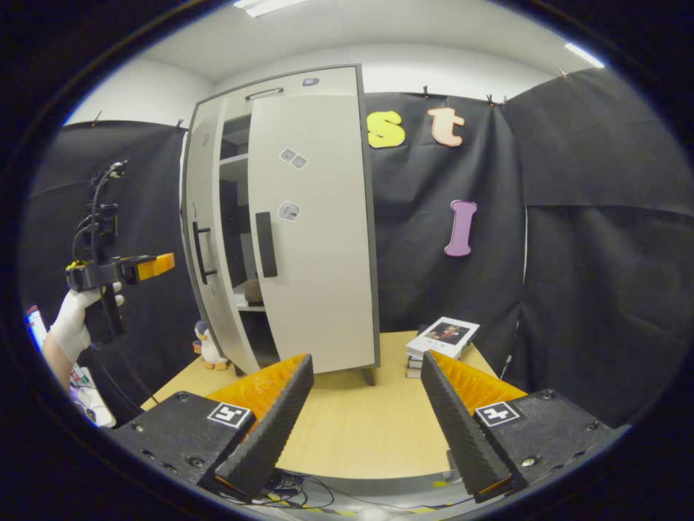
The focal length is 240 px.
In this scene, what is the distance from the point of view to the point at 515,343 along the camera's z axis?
0.99 meters

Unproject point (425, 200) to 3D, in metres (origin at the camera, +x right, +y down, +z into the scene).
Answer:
(0.359, -0.316, 0.994)

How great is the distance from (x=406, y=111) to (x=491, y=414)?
1316 millimetres

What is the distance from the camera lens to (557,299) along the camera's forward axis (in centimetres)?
68.7

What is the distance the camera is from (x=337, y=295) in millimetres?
517

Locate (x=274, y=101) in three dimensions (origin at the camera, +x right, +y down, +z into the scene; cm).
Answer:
(-17.0, -39.9, 37.7)

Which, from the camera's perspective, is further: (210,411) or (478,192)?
(478,192)

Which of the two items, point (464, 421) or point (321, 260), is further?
point (321, 260)

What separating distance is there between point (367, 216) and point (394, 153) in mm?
699

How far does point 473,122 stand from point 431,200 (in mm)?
589

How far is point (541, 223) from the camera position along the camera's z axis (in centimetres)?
75.6

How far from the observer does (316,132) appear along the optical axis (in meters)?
0.43

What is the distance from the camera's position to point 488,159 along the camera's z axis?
35.19 inches

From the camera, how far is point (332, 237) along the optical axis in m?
0.49

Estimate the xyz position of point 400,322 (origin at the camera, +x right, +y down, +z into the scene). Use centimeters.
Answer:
(26.5, 34.8, 108.8)

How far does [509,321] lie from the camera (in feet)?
3.29

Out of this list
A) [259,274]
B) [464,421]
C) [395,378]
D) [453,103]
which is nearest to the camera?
[464,421]

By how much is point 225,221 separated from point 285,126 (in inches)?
18.89

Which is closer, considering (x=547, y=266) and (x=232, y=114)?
(x=232, y=114)

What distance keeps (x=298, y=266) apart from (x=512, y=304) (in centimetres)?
112.6

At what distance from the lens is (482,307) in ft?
3.37

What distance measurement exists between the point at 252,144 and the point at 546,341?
4.575ft

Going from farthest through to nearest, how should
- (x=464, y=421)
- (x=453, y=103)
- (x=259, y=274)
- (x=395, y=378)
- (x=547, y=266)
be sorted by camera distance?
(x=453, y=103), (x=547, y=266), (x=395, y=378), (x=259, y=274), (x=464, y=421)
